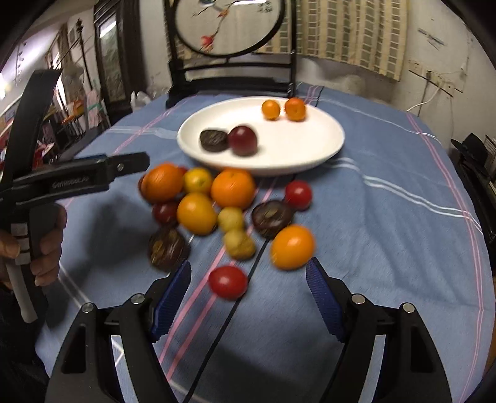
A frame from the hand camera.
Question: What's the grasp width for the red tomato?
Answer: The width across the red tomato works out to 3.1 cm.

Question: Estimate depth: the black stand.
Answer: Along the camera's viewing axis, the black stand is 43.1 cm out.

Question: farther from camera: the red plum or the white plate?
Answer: Of the red plum and the white plate, the camera is farther from the red plum.

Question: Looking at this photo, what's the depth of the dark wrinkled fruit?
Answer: From the lens, the dark wrinkled fruit is about 25.2 cm away.

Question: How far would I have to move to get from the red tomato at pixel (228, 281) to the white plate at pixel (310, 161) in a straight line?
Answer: The distance from the red tomato to the white plate is 14.7 cm.

